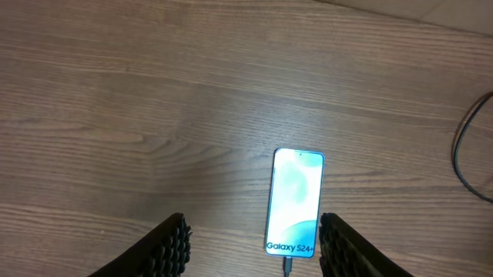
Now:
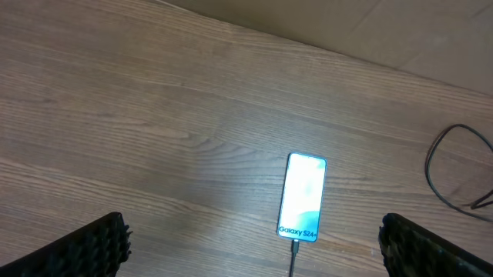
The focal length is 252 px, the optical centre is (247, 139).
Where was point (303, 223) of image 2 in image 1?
[296, 236]
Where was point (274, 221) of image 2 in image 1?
[260, 236]
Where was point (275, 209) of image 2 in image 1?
[261, 221]
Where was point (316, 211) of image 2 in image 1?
[312, 221]
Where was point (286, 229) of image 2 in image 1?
[276, 245]
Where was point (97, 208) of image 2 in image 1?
[37, 239]
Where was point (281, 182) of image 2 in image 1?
[267, 187]
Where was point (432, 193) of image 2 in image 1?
[460, 184]
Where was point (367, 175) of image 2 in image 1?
[377, 169]
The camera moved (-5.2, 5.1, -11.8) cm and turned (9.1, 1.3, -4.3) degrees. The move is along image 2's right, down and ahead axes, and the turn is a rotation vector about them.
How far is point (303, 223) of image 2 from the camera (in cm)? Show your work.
Same point in image 1: (296, 236)
Lens distortion: small
Without the rotation = (296, 236) rotated by (-9.1, -1.3, 4.3) degrees = (284, 288)
Parallax in y = 288 - 223 = 65 px
Pixels from centre = 288 - 139 = 149 px
Depth = (focal length * move down - pixels from centre * move ahead) / parallax = (252 * 5.1 - 149 * (-11.8)) / 65 = (1285.2 - (-1758.2)) / 65 = 3043.4 / 65 = 46.8 cm
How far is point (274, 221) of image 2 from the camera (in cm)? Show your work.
Same point in image 1: (260, 236)
Lens distortion: small
Without the rotation = (260, 236) rotated by (-9.1, -1.3, 4.3) degrees = (246, 286)
Parallax in y = 286 - 221 = 65 px
Pixels from centre = 286 - 139 = 147 px
Depth = (focal length * move down - pixels from centre * move ahead) / parallax = (252 * 5.1 - 147 * (-11.8)) / 65 = (1285.2 - (-1734.6)) / 65 = 3019.8 / 65 = 46.5 cm
